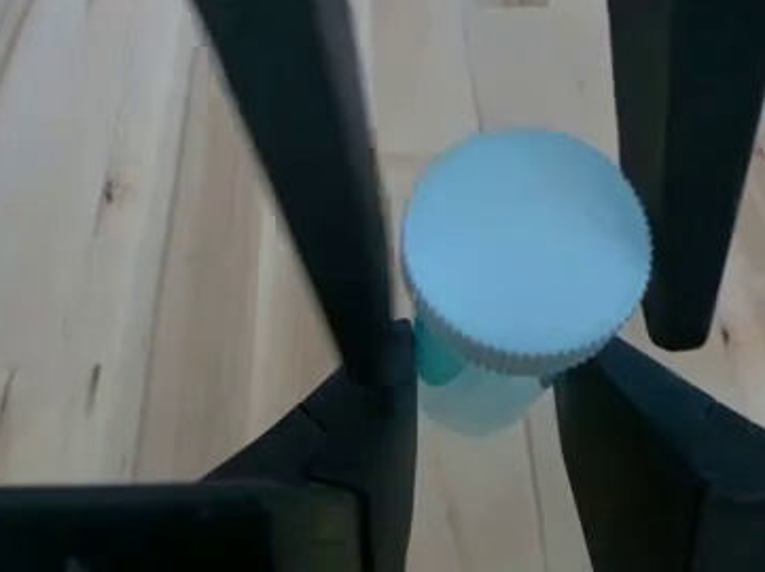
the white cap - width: 27 mm
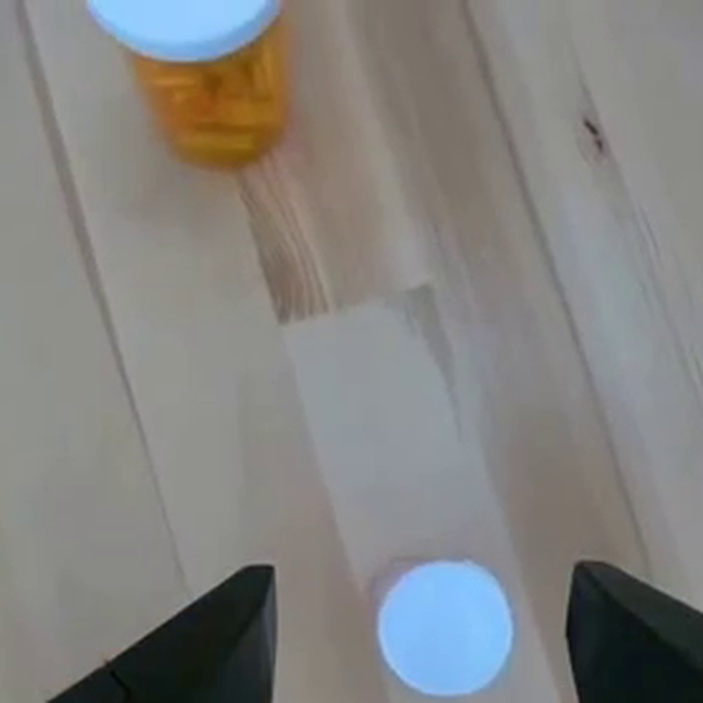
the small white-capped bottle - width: 27 mm
